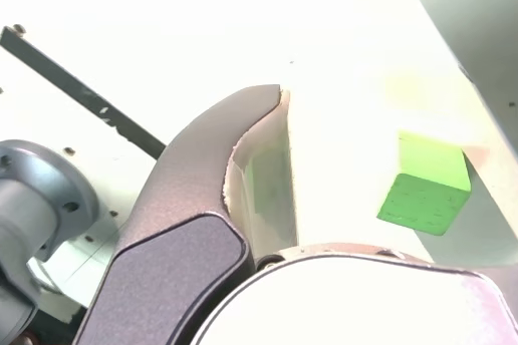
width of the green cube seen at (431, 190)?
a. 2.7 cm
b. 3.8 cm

b. 3.8 cm

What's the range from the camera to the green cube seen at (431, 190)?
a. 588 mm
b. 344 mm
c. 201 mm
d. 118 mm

c. 201 mm

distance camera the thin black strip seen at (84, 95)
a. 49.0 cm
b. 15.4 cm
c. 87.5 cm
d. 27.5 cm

d. 27.5 cm

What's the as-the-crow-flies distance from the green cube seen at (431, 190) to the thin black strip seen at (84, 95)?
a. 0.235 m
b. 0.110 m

a. 0.235 m

